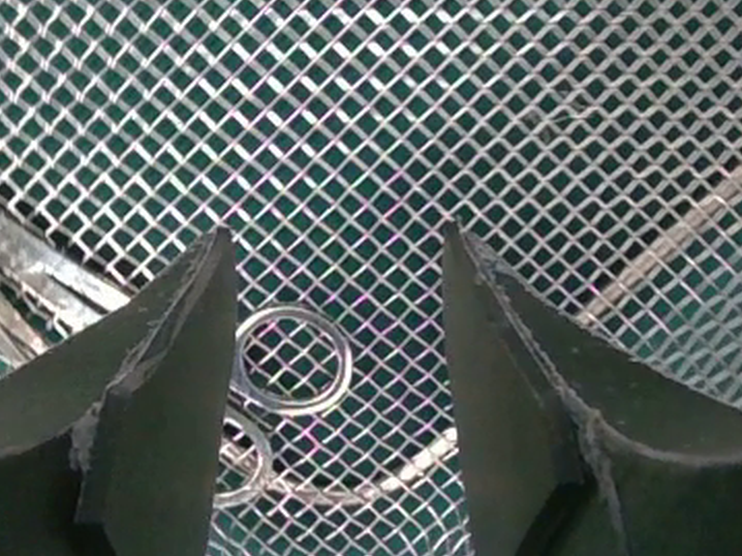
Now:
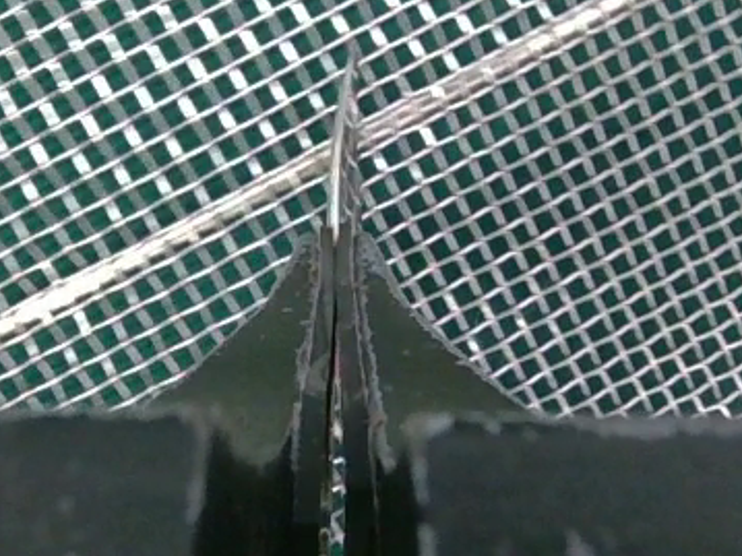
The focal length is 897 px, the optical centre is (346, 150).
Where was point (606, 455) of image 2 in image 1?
on the gripper
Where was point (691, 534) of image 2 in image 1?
on the gripper
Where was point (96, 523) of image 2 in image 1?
on the gripper
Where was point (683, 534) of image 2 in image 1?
on the gripper
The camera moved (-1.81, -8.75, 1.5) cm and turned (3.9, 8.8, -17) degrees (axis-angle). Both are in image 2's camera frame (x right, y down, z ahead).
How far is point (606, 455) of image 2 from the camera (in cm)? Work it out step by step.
In image 1: it moves with the camera, so can't triangulate
Depth ≈ 3.3 cm
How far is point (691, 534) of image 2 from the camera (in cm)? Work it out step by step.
In image 1: it moves with the camera, so can't triangulate
Depth ≈ 3.0 cm
